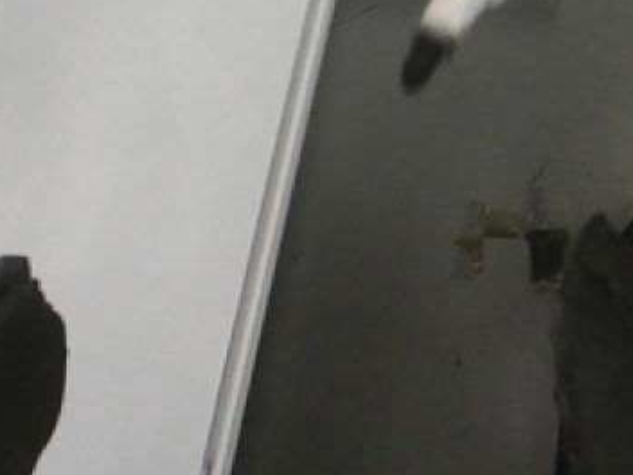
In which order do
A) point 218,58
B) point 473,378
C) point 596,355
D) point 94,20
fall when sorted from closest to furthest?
point 596,355
point 94,20
point 218,58
point 473,378

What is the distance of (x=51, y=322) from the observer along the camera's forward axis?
11.6 centimetres

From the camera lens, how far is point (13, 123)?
0.334 m

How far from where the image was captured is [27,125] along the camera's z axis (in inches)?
13.33

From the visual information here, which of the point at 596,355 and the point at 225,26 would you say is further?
the point at 225,26

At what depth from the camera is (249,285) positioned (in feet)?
1.376

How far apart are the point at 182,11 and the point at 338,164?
66.2 cm

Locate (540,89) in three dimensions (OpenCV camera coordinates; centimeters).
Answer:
(26.5, -17.5, 104.1)

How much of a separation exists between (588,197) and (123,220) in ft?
2.439

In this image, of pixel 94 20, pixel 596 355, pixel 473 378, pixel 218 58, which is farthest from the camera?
pixel 473 378

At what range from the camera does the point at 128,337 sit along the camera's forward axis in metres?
0.375

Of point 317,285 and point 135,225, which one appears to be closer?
point 135,225

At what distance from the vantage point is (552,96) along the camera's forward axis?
1037 millimetres

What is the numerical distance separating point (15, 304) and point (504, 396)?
35.43 inches

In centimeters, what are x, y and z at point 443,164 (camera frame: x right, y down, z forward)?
(14.8, -8.5, 103.4)

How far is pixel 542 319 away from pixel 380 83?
33.2 cm

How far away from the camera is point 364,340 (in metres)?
0.985

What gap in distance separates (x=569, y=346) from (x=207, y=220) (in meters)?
0.300

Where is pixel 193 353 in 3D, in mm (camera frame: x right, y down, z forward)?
(-54, 50, 399)

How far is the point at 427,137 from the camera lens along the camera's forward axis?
104.6 cm

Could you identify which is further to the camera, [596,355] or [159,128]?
[159,128]

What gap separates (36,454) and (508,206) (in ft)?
3.068

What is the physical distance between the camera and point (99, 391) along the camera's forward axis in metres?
0.367
